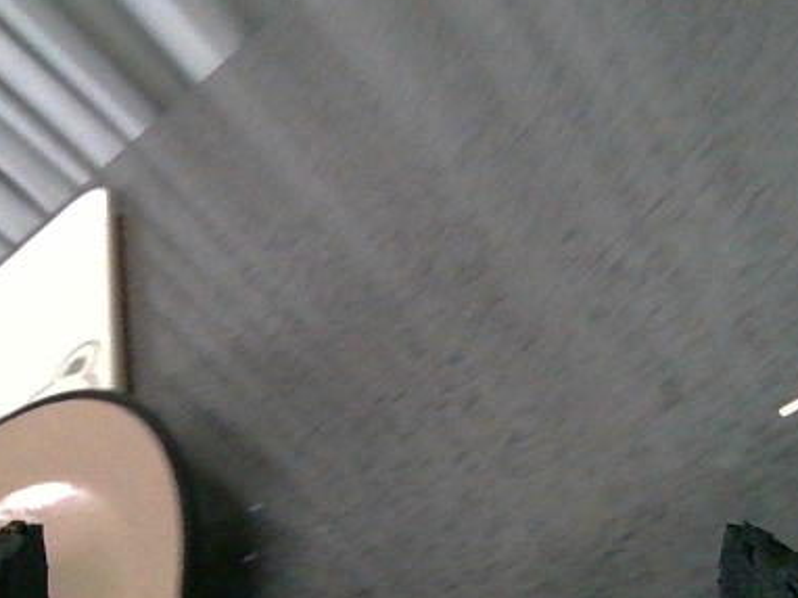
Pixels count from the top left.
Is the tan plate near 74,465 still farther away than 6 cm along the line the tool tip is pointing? Yes.
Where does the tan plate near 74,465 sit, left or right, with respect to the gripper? left
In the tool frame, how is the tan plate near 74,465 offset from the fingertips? Left: 8.2 cm, down: 10.0 cm, forward: 14.7 cm.
